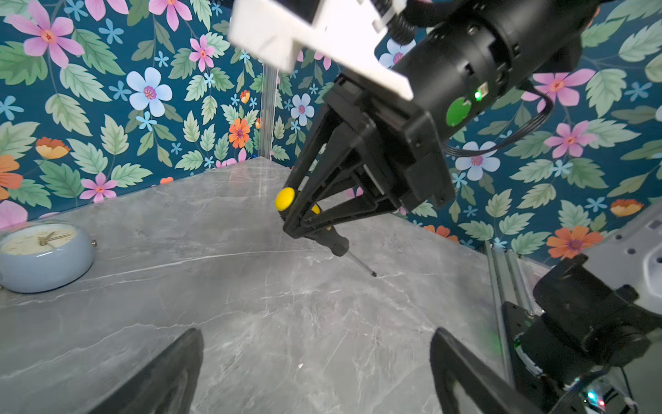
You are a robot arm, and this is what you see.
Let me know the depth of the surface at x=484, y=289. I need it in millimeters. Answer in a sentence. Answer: In this image, the depth of the surface at x=484, y=289 is roughly 446 millimeters.
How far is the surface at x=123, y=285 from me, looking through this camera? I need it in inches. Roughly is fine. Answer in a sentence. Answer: Looking through the camera, the surface at x=123, y=285 is about 13 inches away.
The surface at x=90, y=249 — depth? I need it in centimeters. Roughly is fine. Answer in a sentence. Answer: The surface at x=90, y=249 has a depth from the camera of 32 centimeters.
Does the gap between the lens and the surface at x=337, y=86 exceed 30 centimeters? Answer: nope
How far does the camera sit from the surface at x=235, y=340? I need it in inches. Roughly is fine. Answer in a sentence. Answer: Seen from the camera, the surface at x=235, y=340 lies at a depth of 11 inches.
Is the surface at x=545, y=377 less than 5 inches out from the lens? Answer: nope
